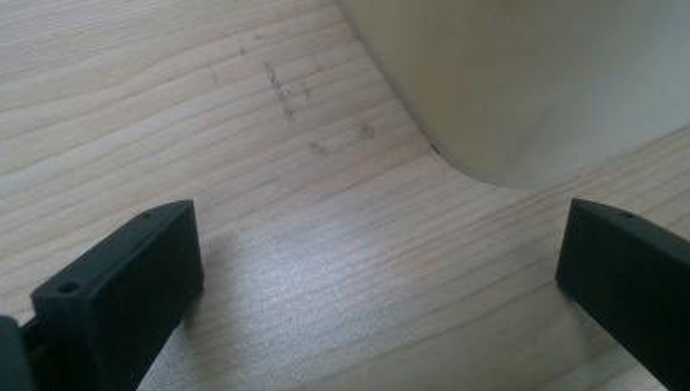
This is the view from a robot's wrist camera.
**Question:** Estimate the true distance between the point at (381, 315) and the point at (254, 322). Answer in a sentence.
**Answer:** The Euclidean distance from the point at (381, 315) to the point at (254, 322) measures 3.6 centimeters.

**Question:** Which one is farther, camera-wise: the point at (254, 322) or the point at (243, 133)? Answer in a sentence.
**Answer:** Depth comparison of the point at (254, 322) and the point at (243, 133): the farther is the point at (243, 133).

**Question:** Nearer to camera: the point at (26, 48), or the point at (391, 369)? Answer in a sentence.
**Answer:** The point at (26, 48) and the point at (391, 369) differ in depth, and the closer of them is the point at (391, 369).

**Question:** At what distance from the camera does the point at (381, 315) appear? Answer in a sentence.
**Answer:** In this image, the depth of the point at (381, 315) is roughly 10.4 centimeters.

**Question:** How far is the point at (243, 133) located from the point at (391, 369)? Answer in a sentence.
**Answer:** The distance separating the point at (243, 133) and the point at (391, 369) is roughly 8.8 centimeters.

**Question:** From this vantage point, how far off is the point at (344, 306)? Answer in a sentence.
**Answer:** Relative to the camera, the point at (344, 306) sits at a depth of 10.5 centimeters.

**Question:** Camera distance of the point at (663, 192)? Answer in a sentence.
**Answer:** Along the camera's viewing axis, the point at (663, 192) is 12.1 centimeters out.

